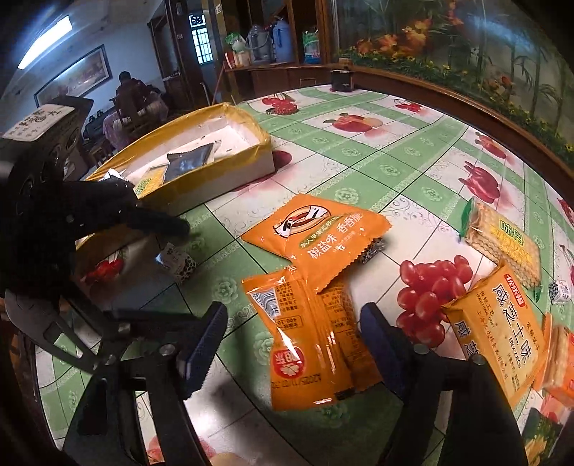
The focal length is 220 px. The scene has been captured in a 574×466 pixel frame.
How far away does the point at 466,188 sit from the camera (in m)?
0.186

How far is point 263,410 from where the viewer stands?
0.093m

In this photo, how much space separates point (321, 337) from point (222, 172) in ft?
0.528

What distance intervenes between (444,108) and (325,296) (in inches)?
45.24

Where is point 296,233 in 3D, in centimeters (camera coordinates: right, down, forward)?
(0.2, -0.9, 14.0)

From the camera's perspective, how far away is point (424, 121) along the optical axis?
1.003 ft

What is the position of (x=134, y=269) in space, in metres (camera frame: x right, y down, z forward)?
(-0.142, 0.020, 0.161)

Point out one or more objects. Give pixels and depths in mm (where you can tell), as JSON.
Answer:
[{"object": "lit ceiling tube light", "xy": [42, 39]}, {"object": "yellow-rimmed box", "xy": [200, 179], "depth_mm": 179}, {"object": "tablecloth", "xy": [394, 151], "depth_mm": 231}, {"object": "counter", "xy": [377, 143], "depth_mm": 245}, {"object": "wood-framed floral mural panel", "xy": [466, 42]}]

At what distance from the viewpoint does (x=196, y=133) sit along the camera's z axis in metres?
0.296

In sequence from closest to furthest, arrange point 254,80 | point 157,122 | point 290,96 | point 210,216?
point 210,216 → point 290,96 → point 254,80 → point 157,122

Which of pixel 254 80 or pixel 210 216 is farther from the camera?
pixel 254 80

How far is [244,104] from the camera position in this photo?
0.367 m

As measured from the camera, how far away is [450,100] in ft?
2.149

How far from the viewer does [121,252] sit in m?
0.175

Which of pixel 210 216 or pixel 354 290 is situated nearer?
pixel 354 290

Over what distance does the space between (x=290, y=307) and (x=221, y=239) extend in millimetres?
88

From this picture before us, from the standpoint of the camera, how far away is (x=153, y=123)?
2.336 m

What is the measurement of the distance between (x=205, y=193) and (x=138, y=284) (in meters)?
0.104
